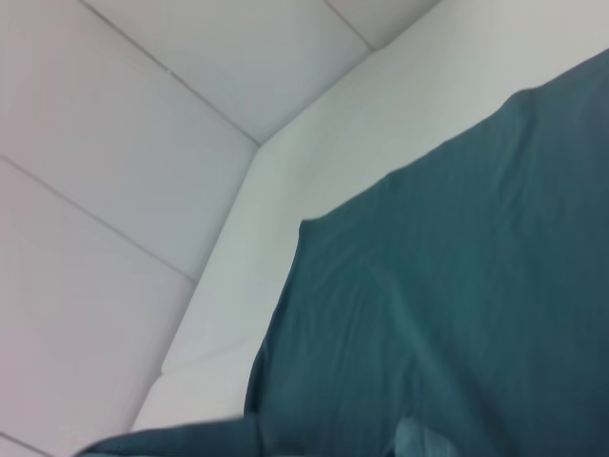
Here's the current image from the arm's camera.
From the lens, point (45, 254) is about 101.2 cm away.
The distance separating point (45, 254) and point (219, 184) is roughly 40.2 cm.
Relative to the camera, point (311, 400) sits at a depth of 59.1 cm.
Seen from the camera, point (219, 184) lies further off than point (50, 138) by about 19.7 cm.
